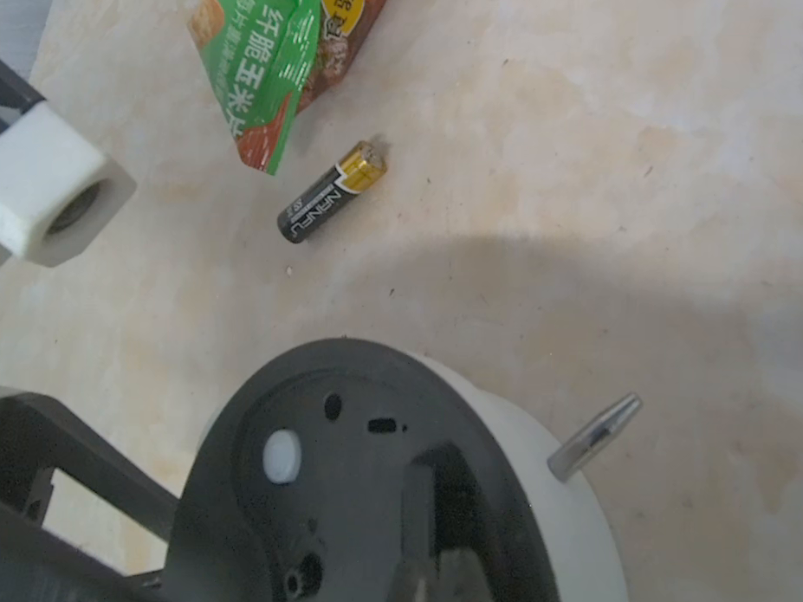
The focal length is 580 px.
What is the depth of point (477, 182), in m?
0.189
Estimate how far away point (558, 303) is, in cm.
16.1
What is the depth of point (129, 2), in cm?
41.8
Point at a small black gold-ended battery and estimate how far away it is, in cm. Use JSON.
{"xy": [360, 168], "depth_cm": 20.9}
